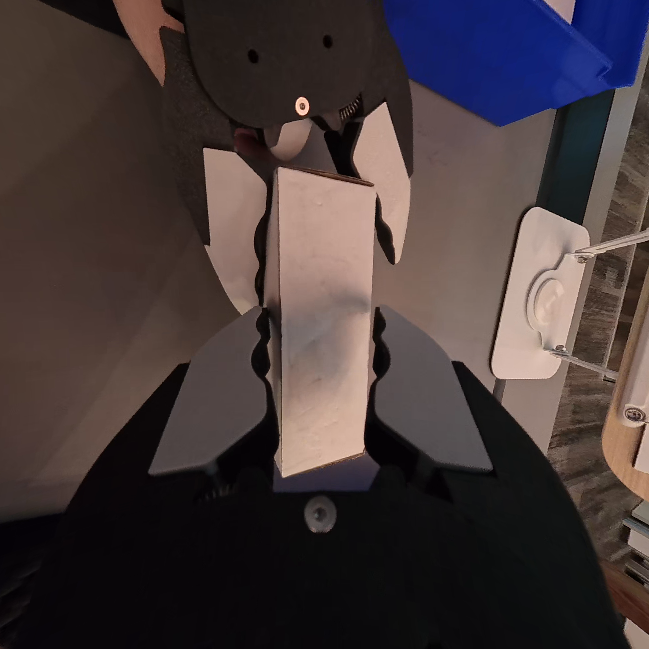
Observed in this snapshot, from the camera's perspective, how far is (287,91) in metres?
0.107

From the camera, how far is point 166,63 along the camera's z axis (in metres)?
0.094

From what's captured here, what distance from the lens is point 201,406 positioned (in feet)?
0.250

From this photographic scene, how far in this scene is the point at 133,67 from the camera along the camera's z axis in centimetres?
17.2

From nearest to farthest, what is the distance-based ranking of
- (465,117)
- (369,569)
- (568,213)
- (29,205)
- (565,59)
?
(369,569), (29,205), (565,59), (465,117), (568,213)

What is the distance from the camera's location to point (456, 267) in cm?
31.1

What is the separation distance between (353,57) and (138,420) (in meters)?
0.151

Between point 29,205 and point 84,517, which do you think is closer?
point 84,517

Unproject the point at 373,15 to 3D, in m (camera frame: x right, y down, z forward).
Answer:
(0.020, -0.124, 0.109)

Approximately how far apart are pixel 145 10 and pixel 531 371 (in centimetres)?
51.2

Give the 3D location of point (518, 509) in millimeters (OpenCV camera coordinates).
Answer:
(39, 37, 54)

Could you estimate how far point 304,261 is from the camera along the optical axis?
0.128 m

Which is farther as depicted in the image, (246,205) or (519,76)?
(519,76)

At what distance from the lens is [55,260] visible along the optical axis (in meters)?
0.172

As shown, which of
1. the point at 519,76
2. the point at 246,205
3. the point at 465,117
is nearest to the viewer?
the point at 246,205

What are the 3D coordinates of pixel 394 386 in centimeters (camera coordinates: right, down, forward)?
(2.1, 1.9, 8.3)

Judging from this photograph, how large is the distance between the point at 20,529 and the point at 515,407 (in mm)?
534

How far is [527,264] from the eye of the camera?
1.160 ft

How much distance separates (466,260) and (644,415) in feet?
0.663

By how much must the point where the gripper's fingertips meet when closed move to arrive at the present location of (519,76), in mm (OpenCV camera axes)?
(163, -199, 80)

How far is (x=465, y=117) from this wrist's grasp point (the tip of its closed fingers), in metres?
0.289

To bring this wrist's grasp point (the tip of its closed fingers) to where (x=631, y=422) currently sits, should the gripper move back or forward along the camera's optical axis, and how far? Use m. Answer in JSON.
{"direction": "forward", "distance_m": 0.090}

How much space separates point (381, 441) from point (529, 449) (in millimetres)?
35

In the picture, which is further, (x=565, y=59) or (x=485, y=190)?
(x=485, y=190)

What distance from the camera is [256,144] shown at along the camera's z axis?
144 millimetres

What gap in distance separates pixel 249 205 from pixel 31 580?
0.907ft

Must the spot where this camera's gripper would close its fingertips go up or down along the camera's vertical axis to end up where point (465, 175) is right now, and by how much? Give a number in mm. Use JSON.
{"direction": "up", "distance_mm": 154}
